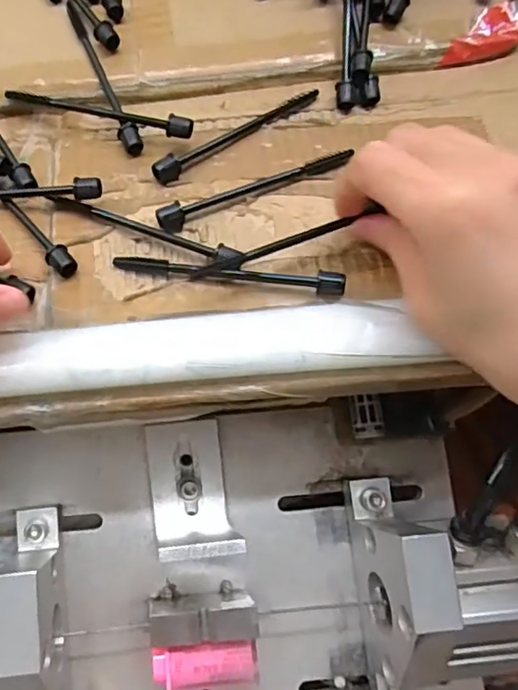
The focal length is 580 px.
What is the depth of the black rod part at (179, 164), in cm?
29.1
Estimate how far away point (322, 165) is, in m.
0.271
